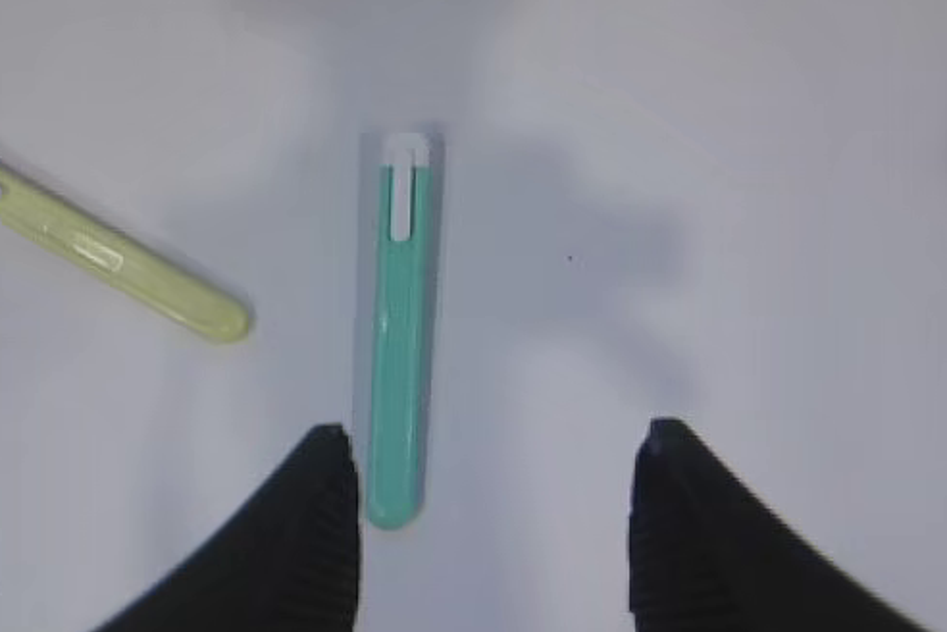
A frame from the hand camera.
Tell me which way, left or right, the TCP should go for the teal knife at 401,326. left
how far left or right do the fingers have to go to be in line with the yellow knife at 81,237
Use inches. left 5.1
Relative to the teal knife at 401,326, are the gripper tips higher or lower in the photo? lower
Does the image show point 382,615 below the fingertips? yes
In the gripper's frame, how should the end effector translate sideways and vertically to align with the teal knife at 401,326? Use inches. left 1.0 / down 2.9
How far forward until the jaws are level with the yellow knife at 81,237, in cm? 19.0
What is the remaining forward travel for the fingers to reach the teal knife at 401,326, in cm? 16.4
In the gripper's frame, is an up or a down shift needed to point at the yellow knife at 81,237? down
